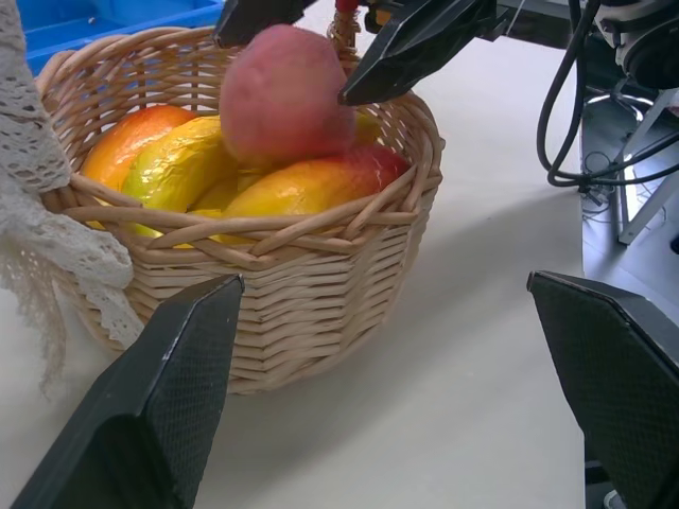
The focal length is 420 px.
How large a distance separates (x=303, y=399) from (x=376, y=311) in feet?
0.188

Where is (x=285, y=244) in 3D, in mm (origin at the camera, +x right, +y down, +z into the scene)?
(-17, -4, 136)

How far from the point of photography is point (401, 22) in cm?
13.5

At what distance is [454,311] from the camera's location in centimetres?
25.1

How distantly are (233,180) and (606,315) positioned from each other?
17.9 centimetres

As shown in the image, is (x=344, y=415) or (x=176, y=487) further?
(x=344, y=415)

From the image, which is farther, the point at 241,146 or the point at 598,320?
the point at 241,146

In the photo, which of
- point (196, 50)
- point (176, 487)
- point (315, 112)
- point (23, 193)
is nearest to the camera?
point (176, 487)

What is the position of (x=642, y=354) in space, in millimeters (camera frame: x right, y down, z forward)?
(47, 15, 64)

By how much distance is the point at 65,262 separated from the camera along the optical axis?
0.435ft

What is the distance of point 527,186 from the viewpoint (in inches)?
14.15

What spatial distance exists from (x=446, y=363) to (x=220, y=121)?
168 mm

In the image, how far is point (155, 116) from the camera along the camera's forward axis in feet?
0.734

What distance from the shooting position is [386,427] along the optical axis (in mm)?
198

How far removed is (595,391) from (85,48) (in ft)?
0.791

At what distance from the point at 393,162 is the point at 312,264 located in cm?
7.7

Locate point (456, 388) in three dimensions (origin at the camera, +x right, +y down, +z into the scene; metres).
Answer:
(0.061, 0.069, 0.216)

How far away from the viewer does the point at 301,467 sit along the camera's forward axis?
0.182m

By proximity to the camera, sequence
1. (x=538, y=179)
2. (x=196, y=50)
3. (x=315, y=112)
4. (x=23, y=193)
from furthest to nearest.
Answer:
(x=538, y=179), (x=196, y=50), (x=315, y=112), (x=23, y=193)

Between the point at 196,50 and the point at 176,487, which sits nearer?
the point at 176,487

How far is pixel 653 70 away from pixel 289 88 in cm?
24.6

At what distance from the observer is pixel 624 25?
10.23 inches

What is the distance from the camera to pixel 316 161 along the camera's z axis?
18.1 cm
